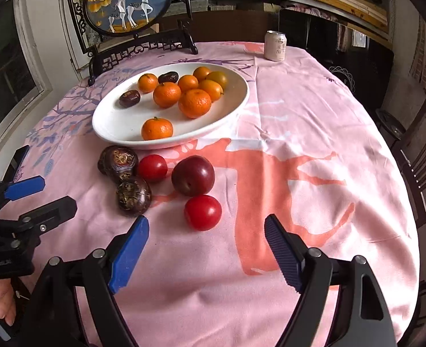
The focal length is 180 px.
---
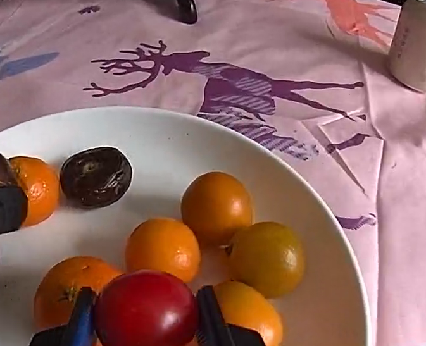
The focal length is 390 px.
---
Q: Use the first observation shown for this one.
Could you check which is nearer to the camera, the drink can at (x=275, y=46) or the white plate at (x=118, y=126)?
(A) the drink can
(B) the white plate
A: B
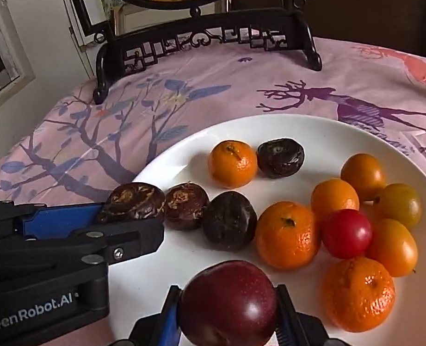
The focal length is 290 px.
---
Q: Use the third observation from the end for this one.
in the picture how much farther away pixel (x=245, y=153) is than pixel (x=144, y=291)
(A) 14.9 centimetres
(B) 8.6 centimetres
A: B
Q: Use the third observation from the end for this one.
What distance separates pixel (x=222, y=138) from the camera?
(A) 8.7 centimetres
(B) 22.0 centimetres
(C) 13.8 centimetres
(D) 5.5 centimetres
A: B
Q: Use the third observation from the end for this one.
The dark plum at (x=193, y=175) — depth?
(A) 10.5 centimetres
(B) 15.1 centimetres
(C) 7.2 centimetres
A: B
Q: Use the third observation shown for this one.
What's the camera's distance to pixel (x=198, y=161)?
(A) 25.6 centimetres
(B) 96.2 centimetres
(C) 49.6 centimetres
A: A
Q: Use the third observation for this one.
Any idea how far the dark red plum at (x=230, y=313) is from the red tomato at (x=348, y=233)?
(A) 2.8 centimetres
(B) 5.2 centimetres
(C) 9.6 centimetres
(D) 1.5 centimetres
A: C
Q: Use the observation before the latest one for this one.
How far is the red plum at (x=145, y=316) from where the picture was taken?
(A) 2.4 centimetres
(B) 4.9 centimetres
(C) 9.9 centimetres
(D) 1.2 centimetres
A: C
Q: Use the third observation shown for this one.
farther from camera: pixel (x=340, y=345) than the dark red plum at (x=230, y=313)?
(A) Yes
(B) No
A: B
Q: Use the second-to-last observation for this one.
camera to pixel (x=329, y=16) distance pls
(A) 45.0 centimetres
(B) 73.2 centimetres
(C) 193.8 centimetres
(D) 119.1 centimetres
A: A
